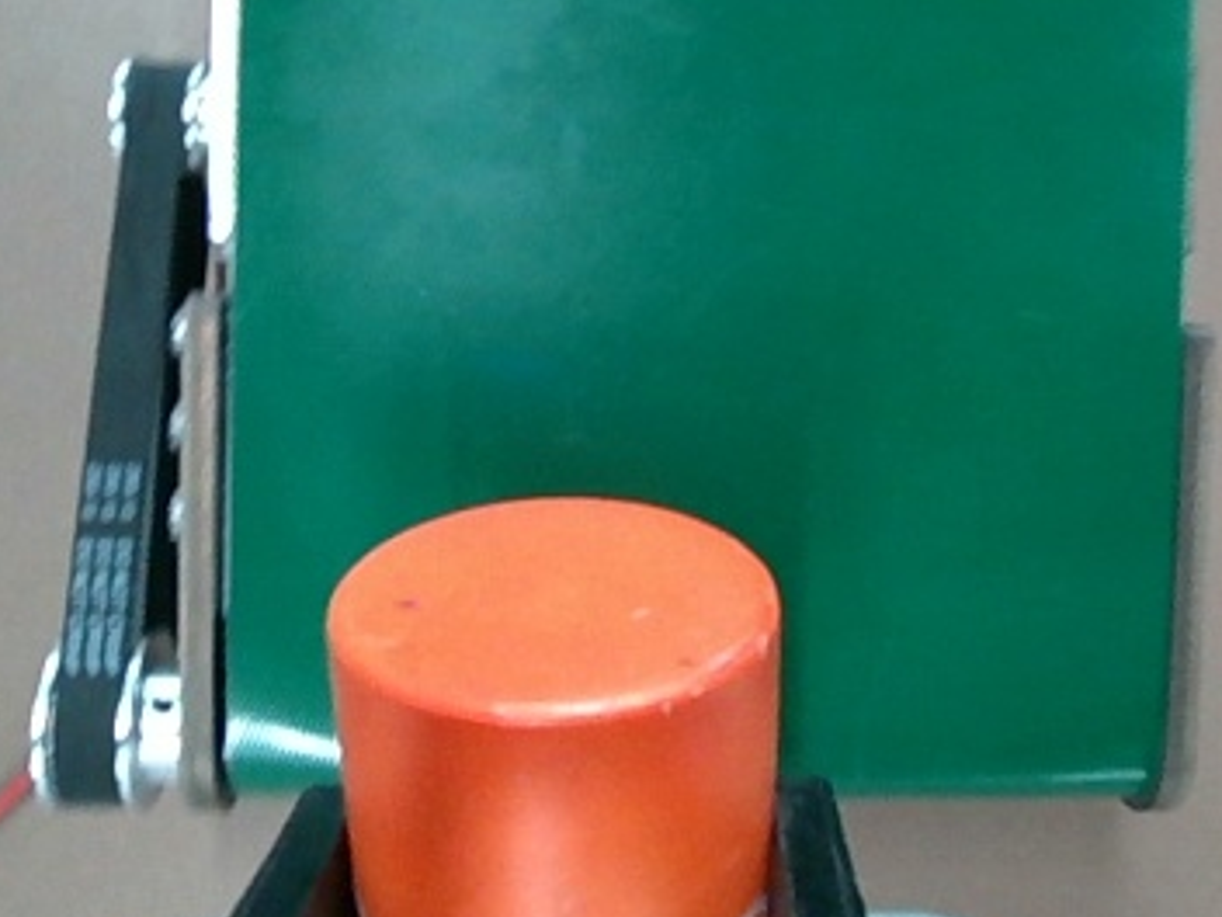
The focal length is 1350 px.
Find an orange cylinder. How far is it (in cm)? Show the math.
Pixel: (553, 661)
Opposite edges: (352, 831), (768, 831)
Apparent size = 768 - 352 = 416 px
Real size ≈ 4.0 cm
Distance from the camera = focal length × real size / apparent size = 1350 × 4.0 / 416 = 13.0 cm
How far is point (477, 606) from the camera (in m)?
0.13
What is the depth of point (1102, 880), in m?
0.29
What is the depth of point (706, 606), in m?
0.13
